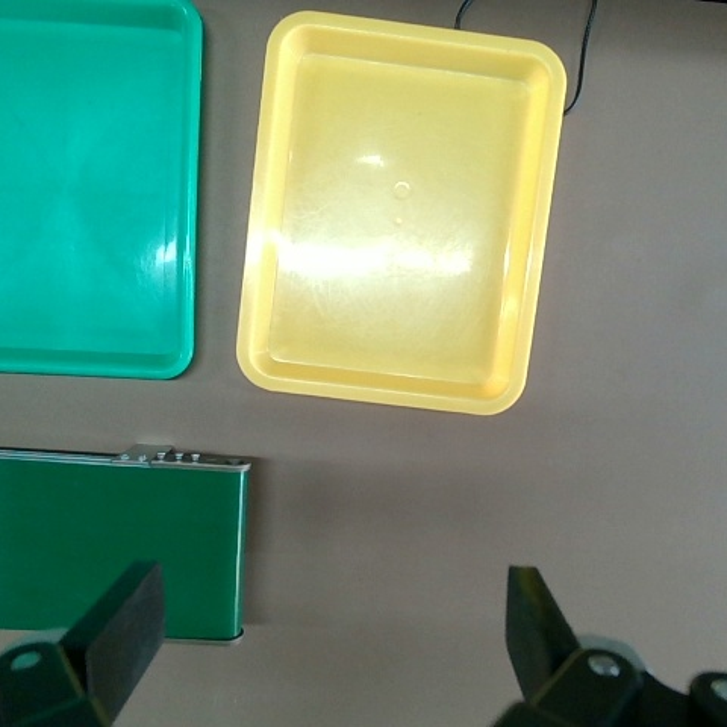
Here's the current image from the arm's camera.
| the long dark-green conveyor belt at x=58, y=536 horizontal side vs hand | left |
| pre-approach end effector alignment for the yellow tray at x=397, y=211 | 3.1 cm to the right, 15.8 cm up |
| fingertip plane to the yellow tray at x=397, y=211 | 40.2 cm |
